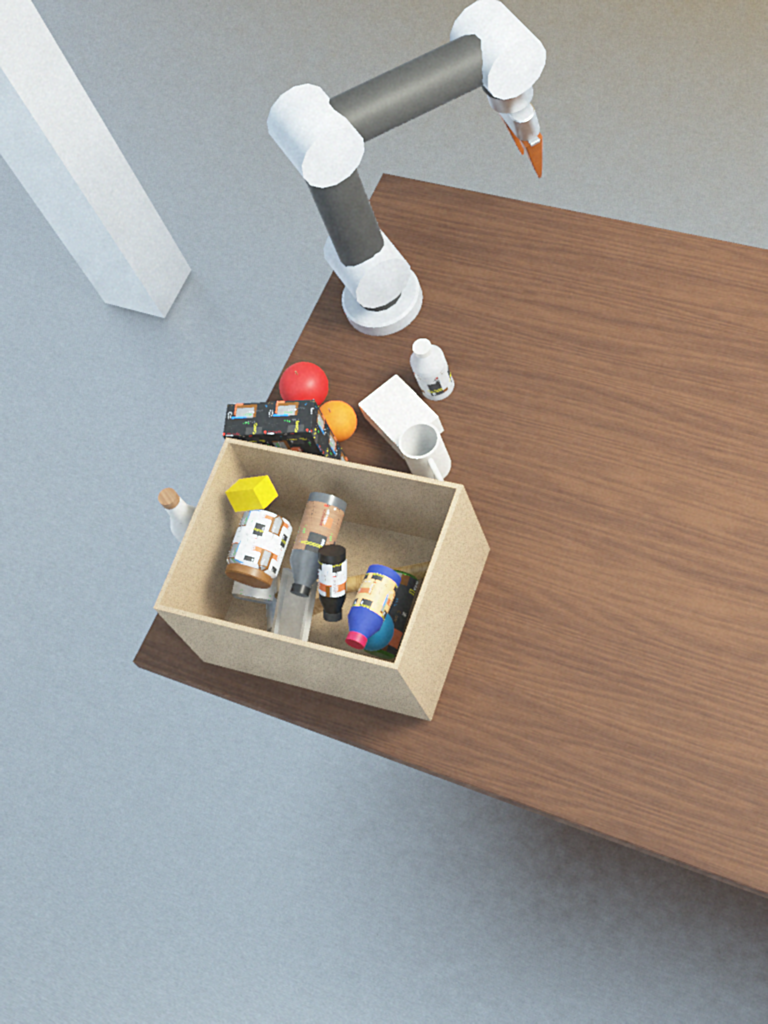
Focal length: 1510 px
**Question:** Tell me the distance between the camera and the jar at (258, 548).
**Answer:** about 232 centimeters

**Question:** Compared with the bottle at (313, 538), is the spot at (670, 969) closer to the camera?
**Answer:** nope

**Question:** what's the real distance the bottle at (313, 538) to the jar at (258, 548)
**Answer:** about 9 centimeters

